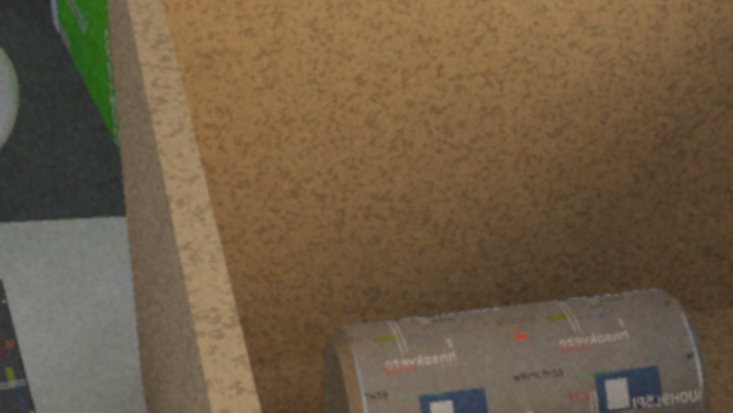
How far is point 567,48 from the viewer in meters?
0.586

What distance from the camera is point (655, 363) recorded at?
55.1 centimetres

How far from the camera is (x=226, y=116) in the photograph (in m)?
0.572

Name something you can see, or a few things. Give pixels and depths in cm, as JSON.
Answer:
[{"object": "can", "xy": [515, 399], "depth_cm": 54.1}]

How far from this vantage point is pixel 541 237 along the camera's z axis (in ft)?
2.072

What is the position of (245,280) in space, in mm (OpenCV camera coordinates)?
(-45, 28, 614)

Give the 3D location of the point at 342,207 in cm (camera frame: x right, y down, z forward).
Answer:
(-0.9, 0.0, 60.4)

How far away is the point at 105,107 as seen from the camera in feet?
2.551

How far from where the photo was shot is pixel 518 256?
0.635 metres

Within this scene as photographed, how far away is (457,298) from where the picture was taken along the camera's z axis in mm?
640

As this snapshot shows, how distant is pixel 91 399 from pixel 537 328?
179mm

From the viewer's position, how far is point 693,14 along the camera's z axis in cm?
58.9
